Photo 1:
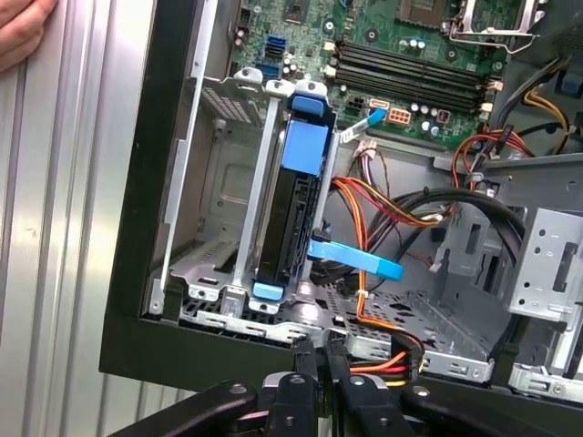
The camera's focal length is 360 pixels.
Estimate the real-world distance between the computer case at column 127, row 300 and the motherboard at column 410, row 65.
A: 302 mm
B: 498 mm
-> A
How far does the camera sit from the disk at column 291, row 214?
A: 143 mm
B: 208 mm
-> B
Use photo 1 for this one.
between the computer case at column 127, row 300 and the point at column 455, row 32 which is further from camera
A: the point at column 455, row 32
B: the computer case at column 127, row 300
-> A
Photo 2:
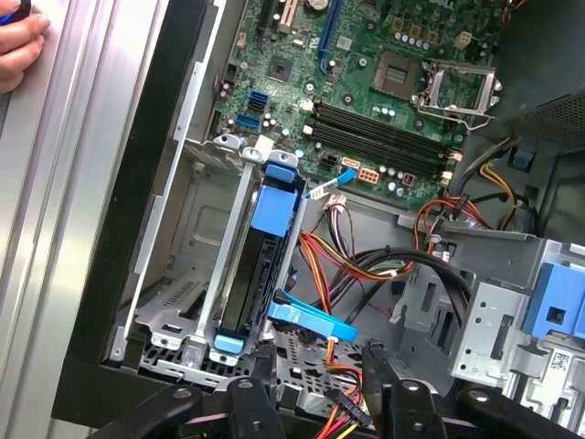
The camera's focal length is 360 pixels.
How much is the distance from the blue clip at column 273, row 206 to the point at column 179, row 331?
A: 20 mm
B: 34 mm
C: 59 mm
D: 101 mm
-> D
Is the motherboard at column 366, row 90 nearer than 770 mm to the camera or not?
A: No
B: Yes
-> B
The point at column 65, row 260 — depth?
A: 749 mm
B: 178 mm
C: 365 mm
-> C
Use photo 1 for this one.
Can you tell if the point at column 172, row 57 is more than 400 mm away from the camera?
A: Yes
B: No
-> B
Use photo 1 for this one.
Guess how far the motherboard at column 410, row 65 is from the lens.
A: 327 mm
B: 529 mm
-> A
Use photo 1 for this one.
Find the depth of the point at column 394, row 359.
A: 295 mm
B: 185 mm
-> B
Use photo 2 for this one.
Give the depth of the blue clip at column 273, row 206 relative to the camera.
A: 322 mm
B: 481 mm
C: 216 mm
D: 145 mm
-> C
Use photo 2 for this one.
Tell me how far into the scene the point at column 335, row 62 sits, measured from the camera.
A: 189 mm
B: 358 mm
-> B
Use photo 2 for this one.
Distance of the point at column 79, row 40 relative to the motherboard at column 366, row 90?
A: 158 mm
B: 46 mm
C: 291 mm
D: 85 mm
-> C
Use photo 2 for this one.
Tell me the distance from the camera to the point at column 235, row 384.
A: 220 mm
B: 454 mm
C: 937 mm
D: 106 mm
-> D
